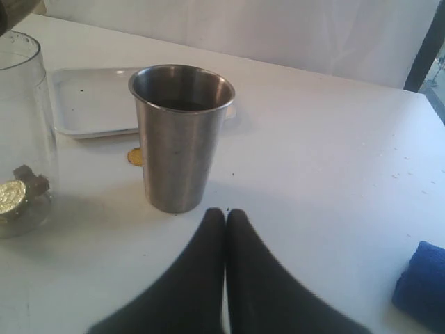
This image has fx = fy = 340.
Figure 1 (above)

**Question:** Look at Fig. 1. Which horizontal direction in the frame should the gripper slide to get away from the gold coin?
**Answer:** Right

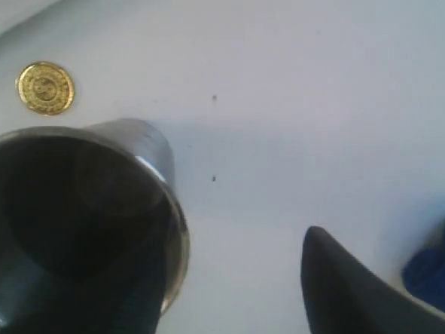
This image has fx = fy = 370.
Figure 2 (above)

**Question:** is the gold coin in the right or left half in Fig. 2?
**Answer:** Left

